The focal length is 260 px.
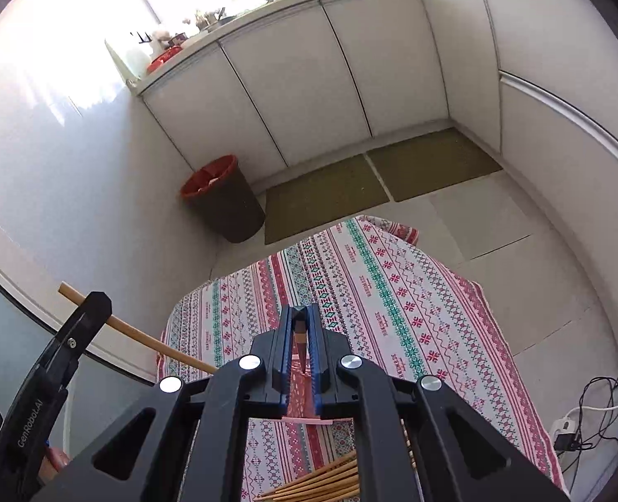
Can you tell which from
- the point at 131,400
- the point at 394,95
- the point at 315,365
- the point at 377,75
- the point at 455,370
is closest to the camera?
the point at 315,365

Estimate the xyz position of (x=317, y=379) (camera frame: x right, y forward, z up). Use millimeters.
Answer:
(3, 73, -41)

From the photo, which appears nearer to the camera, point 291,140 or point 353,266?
point 353,266

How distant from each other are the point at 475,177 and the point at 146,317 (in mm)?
1179

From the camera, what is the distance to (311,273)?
44.5 centimetres

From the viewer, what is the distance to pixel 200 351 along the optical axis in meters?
0.433

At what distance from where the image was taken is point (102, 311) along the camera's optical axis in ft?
0.360

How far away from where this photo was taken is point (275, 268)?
1.574ft

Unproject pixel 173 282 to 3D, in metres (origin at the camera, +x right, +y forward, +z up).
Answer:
(-0.443, 0.747, -0.104)

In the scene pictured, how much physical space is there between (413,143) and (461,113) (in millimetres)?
278

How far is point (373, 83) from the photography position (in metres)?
0.837

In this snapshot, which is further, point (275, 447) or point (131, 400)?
point (131, 400)

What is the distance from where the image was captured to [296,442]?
0.903 feet

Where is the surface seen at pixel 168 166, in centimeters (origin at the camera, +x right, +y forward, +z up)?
(-56.7, 88.0, 34.2)

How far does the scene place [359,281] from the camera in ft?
1.336

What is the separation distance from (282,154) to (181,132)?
1.511 feet

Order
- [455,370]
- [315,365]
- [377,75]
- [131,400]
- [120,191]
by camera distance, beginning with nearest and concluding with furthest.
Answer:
[315,365]
[455,370]
[131,400]
[120,191]
[377,75]

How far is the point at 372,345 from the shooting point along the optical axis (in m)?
0.333

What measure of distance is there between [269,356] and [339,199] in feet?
3.042

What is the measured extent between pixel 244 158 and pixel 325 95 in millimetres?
447

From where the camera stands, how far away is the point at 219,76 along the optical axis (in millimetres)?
758

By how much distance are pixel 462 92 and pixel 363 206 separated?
2.101ft

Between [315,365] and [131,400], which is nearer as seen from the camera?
[315,365]
